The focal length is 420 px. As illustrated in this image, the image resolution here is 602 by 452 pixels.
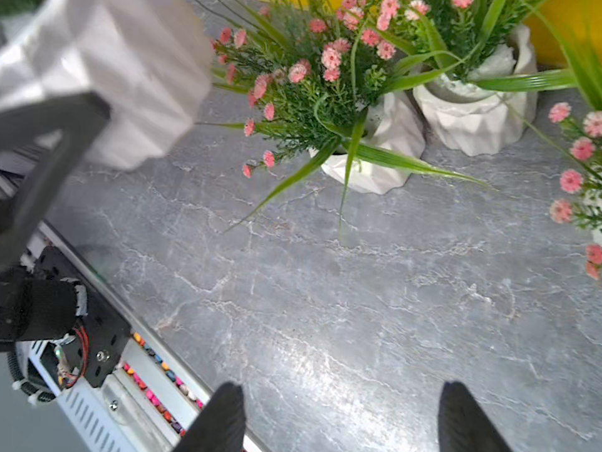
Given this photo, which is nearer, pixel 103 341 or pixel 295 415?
pixel 295 415

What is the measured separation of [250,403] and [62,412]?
0.259 m

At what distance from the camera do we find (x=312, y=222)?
407mm

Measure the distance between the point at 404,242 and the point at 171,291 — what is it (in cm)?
26.4

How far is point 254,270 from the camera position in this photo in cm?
43.2

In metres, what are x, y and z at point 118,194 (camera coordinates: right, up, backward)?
(-0.230, 0.041, -0.558)

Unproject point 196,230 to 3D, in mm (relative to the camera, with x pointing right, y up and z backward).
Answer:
(-113, -1, -480)

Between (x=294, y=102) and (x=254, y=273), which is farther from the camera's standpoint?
(x=254, y=273)

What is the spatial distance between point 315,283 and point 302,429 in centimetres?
11.3

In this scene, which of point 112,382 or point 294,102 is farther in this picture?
point 112,382

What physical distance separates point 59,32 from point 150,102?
0.125 feet

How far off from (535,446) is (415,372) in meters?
0.091

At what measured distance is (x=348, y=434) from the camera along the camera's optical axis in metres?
0.361

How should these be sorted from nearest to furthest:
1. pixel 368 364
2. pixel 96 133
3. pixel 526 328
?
pixel 96 133 < pixel 526 328 < pixel 368 364

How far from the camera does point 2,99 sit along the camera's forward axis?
151 mm

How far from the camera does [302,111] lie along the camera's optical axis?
10.37 inches

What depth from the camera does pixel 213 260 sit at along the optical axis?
0.460 m

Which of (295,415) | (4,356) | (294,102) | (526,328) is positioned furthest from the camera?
(4,356)

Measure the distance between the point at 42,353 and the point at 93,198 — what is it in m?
0.181

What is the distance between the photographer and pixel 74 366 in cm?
52.8

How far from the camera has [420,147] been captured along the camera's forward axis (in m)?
0.352

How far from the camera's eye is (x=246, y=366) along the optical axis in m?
0.420

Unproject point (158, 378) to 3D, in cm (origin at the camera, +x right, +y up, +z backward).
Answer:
(-14.5, -14.4, -47.5)
